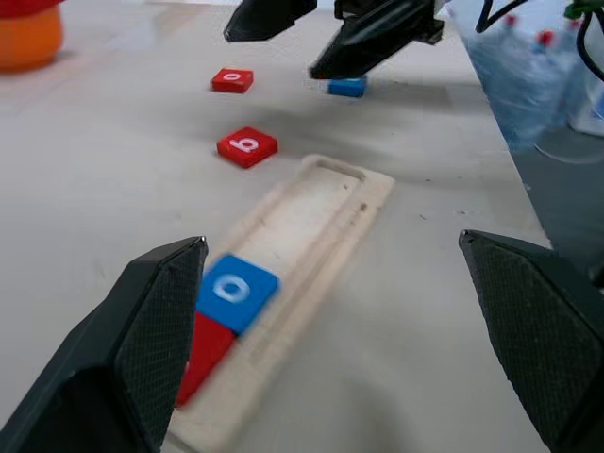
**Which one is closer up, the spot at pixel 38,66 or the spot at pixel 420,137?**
It's the spot at pixel 420,137.

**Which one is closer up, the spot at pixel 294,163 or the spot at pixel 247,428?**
It's the spot at pixel 247,428.

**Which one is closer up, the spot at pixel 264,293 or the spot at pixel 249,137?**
It's the spot at pixel 264,293.

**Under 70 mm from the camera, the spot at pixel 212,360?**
no

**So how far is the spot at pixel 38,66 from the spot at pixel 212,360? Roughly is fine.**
Looks like 407 mm.

